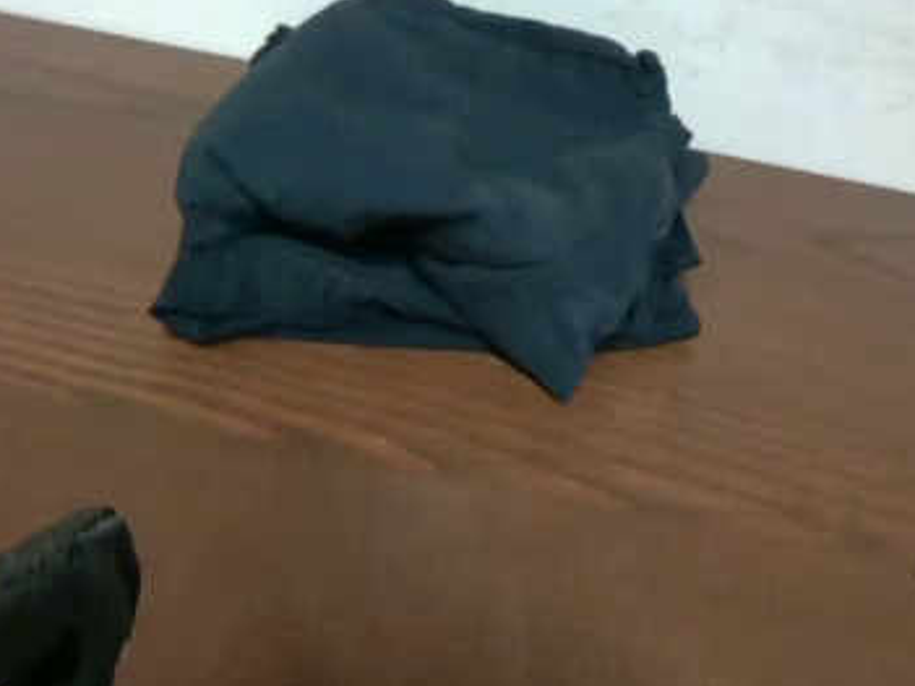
Q1. Operator check: the navy garment near [441, 170] left or right of TCP?
A1. left

Q2. How far is the navy garment near [441, 170] beyond where the jaws currently end, along the gripper axis? Report lengths in cm. Just the number.
A2. 26.9

